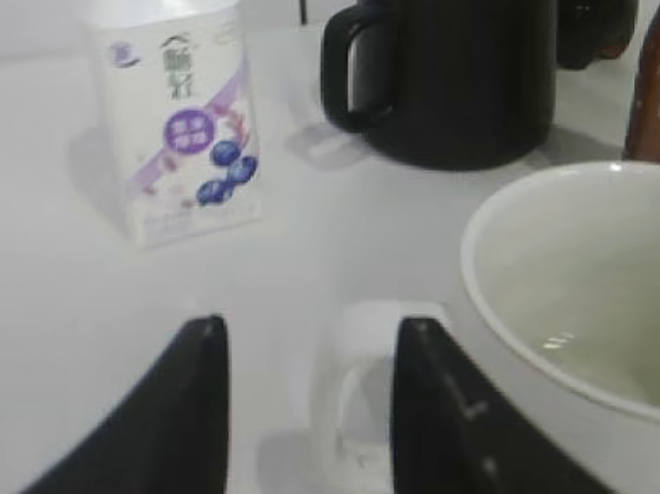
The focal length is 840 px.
[request] Which object, the spot at (116, 215) or the cup near (630, 287), has more distance to the camera? Tell me briefly.
[reply] Farther: the spot at (116, 215)
[request] From the camera's point of view, which is nearer: the spot at (302, 447) or the spot at (338, 138)? Tell me briefly.
[reply] The spot at (302, 447), by the look of it.
[request] Depth reading at the spot at (268, 322)? Answer in cm. Tell me briefly.
[reply] Roughly 29.2 centimeters.
[request] What's the difference between how far the spot at (243, 373) is and how far the spot at (490, 268) is from the camera? Answer in cm. Answer in a sentence.
[reply] My estimate is 7.3 centimeters.
[request] Say the depth of the spot at (74, 261). Answer in cm. Tell me briefly.
[reply] 32.1 centimeters from the camera.
